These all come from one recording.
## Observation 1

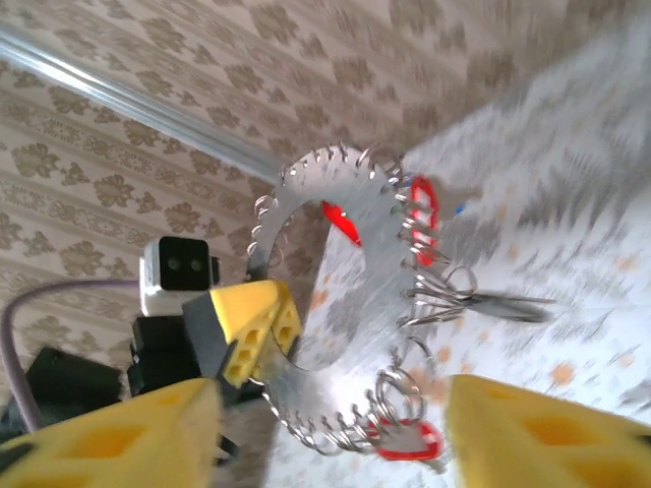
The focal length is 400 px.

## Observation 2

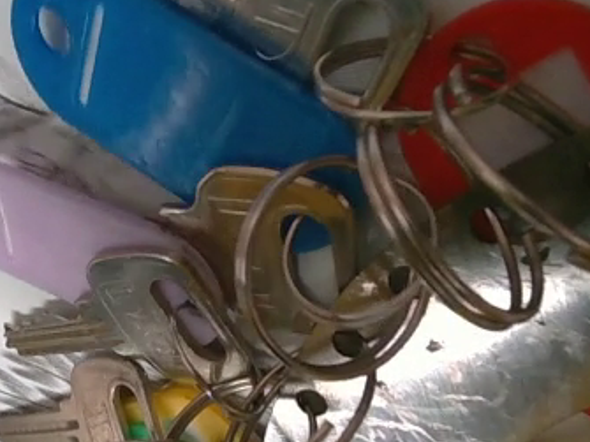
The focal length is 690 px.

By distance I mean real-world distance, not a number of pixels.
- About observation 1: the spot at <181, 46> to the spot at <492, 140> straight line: 50.6 cm
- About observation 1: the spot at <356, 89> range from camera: 63.5 cm
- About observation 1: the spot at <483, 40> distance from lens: 49.6 cm
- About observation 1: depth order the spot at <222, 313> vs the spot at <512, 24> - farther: The spot at <512, 24>
